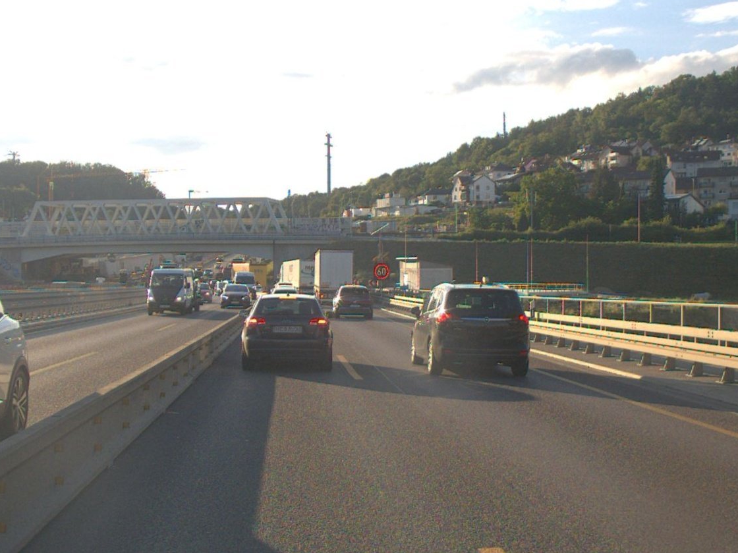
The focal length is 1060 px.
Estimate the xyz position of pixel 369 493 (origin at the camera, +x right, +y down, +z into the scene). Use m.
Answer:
(0.00, 1.58, 8.12)

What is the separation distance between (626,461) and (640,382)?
9081 millimetres

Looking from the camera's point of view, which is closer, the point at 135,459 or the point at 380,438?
the point at 135,459

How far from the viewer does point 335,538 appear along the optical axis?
21.7 ft

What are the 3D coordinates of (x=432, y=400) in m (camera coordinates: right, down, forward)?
(0.89, 1.66, 14.97)

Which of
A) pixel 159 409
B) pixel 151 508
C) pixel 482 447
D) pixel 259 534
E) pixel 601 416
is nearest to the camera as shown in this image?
pixel 259 534

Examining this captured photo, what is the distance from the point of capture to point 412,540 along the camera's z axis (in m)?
6.57

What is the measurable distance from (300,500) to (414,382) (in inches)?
400

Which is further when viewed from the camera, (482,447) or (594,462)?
(482,447)

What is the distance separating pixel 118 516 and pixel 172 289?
47440 mm

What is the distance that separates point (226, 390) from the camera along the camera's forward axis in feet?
52.6

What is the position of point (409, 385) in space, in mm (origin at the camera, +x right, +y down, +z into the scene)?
(655, 1680, 17230)

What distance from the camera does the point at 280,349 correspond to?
18.8m

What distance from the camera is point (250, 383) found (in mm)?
17139

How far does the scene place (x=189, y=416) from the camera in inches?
495

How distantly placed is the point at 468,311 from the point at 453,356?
79 centimetres

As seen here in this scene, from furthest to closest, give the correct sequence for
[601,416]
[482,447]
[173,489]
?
[601,416] > [482,447] > [173,489]

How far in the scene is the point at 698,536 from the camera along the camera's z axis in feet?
22.5

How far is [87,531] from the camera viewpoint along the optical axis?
6.54 metres

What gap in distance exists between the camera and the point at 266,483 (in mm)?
8331

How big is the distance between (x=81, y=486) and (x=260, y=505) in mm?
1282

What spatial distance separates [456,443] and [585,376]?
29.8ft

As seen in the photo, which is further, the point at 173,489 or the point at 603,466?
the point at 603,466
